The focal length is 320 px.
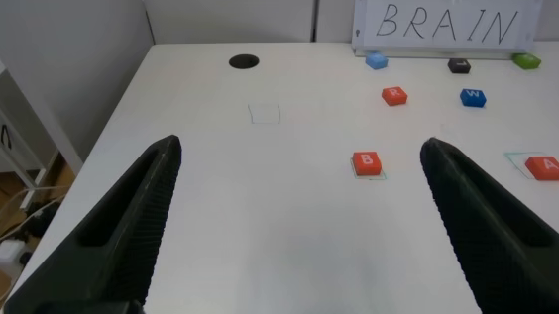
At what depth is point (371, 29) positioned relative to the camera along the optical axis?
0.626m

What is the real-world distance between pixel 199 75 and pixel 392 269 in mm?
455

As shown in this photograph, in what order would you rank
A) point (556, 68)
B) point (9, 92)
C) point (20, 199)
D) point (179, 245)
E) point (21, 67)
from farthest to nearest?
point (20, 199)
point (9, 92)
point (556, 68)
point (21, 67)
point (179, 245)

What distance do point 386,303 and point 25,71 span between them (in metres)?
0.525

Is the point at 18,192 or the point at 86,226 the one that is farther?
the point at 18,192

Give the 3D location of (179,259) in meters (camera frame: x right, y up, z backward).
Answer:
(-0.103, -0.106, -0.328)

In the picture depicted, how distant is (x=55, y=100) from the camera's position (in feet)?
1.571

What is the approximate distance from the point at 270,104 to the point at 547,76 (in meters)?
0.519

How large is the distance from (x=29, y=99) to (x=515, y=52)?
2.802 feet

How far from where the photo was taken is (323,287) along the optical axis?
12.15 inches

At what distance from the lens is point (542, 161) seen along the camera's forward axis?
16.28 inches

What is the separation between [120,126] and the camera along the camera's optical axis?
48.1cm

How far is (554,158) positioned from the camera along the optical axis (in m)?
0.418

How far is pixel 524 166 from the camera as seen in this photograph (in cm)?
42.8

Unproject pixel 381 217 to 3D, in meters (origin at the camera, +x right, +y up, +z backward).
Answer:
(0.116, -0.069, -0.369)

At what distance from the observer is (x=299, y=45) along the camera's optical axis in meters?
0.673

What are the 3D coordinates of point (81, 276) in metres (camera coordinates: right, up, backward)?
(-0.044, -0.026, -0.069)

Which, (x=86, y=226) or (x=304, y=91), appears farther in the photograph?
(x=304, y=91)

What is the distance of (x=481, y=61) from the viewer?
0.628 m

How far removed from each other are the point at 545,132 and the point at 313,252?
0.412m

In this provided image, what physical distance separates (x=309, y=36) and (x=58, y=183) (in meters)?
1.233

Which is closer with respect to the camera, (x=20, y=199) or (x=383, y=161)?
(x=383, y=161)

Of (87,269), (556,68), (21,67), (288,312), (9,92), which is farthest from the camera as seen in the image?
(9,92)
